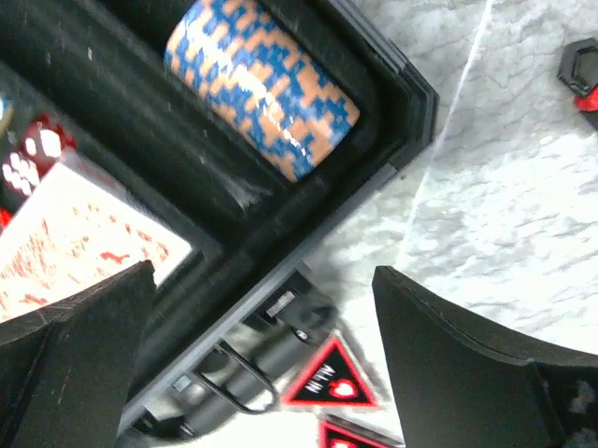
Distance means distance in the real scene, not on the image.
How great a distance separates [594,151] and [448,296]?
0.100m

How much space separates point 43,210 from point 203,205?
0.066 m

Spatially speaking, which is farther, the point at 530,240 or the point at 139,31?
the point at 530,240

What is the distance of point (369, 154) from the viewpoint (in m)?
0.154

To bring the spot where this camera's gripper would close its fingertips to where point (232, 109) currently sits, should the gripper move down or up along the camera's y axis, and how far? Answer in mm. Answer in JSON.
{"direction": "up", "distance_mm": 59}

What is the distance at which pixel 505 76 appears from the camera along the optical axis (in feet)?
0.615

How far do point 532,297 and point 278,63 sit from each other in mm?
190

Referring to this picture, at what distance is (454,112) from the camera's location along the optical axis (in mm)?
193

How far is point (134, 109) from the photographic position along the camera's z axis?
0.178 metres

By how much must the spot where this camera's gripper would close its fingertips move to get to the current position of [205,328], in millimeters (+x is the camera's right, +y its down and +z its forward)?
(-27, 27, 26)

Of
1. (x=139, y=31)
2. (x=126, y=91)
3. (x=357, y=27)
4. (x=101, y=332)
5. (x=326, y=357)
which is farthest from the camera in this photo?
(x=326, y=357)

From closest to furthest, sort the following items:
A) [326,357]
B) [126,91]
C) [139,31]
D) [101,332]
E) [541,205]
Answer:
[101,332] < [139,31] < [126,91] < [541,205] < [326,357]

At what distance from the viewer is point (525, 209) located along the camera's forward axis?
0.212 meters

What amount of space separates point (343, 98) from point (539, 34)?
0.102m

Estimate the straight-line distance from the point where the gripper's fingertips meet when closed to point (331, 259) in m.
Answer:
0.076

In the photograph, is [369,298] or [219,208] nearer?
[219,208]

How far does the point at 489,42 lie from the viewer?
0.597 ft

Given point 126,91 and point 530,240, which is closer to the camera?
point 126,91

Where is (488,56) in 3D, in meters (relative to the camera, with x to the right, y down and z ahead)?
(0.084, -0.075, 0.184)

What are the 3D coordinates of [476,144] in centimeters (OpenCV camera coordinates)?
(8.5, -3.8, 19.9)

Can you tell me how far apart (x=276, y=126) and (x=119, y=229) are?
0.275 feet

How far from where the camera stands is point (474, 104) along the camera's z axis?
0.192 m

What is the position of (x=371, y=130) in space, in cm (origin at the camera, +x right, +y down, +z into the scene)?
(2.7, -3.5, 15.3)

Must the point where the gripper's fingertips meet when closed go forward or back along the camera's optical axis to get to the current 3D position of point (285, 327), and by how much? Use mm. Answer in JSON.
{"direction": "forward", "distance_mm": 65}

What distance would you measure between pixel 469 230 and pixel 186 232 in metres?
0.143

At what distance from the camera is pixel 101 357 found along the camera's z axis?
10.5 centimetres

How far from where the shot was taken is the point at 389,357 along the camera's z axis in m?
0.131
